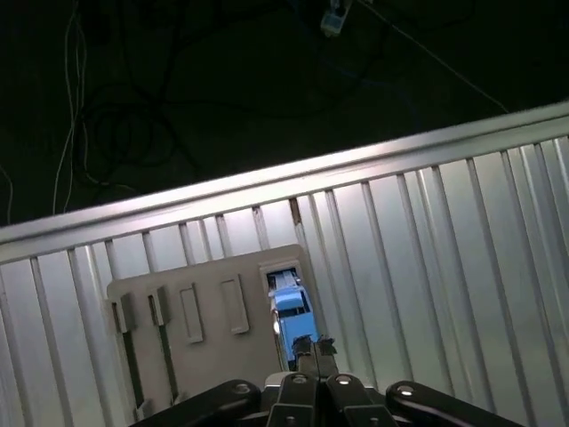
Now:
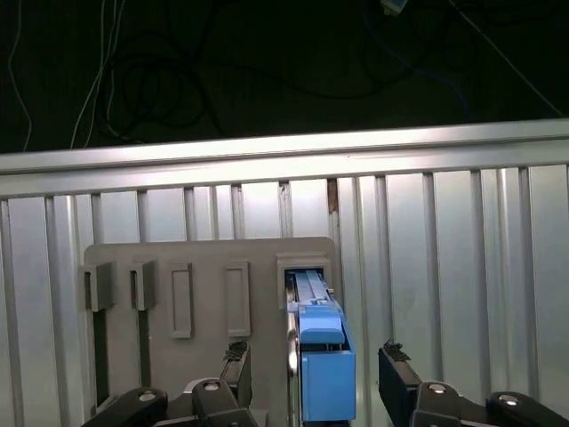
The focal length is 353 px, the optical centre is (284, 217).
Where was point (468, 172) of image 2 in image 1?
[394, 176]
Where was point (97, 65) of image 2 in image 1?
[68, 120]
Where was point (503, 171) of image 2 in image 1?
[421, 171]
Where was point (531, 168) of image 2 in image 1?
[441, 166]
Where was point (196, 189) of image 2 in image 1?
[188, 223]
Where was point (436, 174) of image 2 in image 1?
[371, 182]
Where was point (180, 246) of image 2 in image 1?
[182, 271]
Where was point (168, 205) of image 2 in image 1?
[168, 239]
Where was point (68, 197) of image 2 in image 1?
[86, 247]
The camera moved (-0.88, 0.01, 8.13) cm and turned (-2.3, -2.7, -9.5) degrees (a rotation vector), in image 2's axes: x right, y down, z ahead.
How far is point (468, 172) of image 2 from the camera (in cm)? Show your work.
Same point in image 1: (394, 176)
Lens distortion: small
Corrected for the turn = (394, 176) rotated by (2.3, 2.7, 9.5) degrees = (420, 181)
Parallax in x = 420 - 468 = -48 px
Pixels from centre = 420 - 284 = 136 px
Depth = (focal length · move right - pixels from centre · move ahead) / parallax = (353 · (-0.88) - 136 · 8.13) / (-48) = (-310.64 - 1105.68) / (-48) = -1416.32 / (-48) = 29.5 cm
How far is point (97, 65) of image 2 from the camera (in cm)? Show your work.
Same point in image 1: (68, 120)
Lens distortion: small
Corrected for the turn = (68, 120) rotated by (2.3, 2.7, 9.5) degrees = (107, 75)
Parallax in x = 107 - 97 = 10 px
Pixels from centre = 107 - 284 = -177 px
Depth = (focal length · move right - pixels from centre · move ahead) / parallax = (353 · (-0.88) - (-177) · 8.13) / 10 = (-310.64 - (-1439.01)) / 10 = 1128.37 / 10 = 112.8 cm
